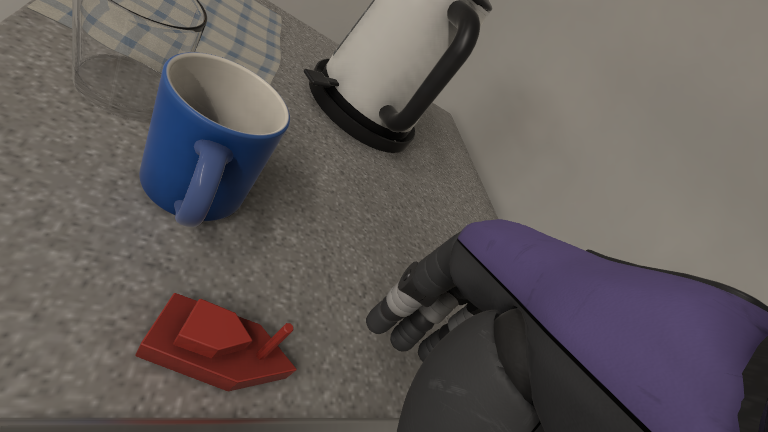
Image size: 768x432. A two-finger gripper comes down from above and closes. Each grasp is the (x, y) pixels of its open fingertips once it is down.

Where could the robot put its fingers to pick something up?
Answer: [[160, 308], [292, 354]]

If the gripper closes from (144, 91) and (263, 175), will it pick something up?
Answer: Yes

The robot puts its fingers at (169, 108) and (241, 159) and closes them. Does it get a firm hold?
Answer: No

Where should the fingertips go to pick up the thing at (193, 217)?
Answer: [[148, 89], [261, 176]]

